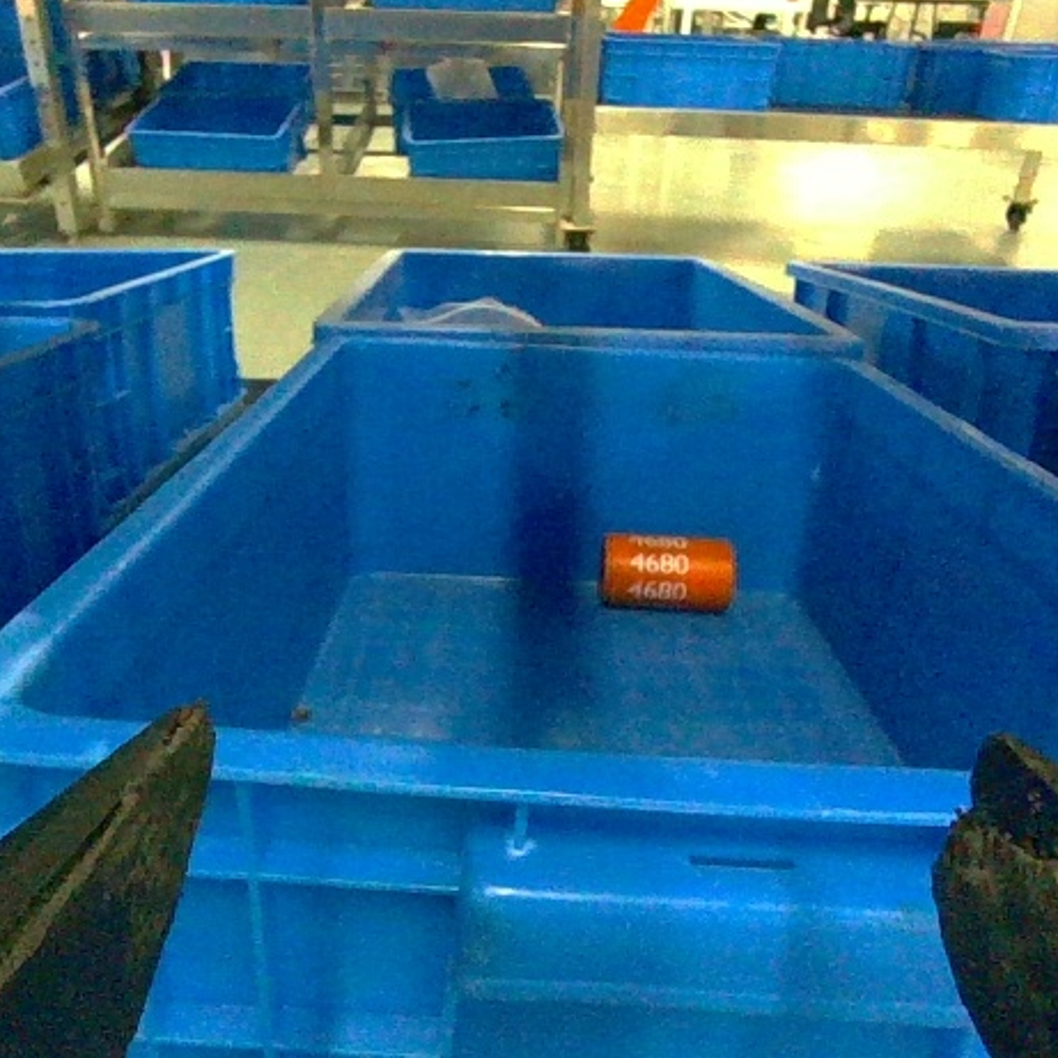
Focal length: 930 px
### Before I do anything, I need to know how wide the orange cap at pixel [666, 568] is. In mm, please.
~45 mm

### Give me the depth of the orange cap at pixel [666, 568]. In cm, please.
~56.1 cm

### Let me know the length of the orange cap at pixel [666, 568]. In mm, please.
~82 mm

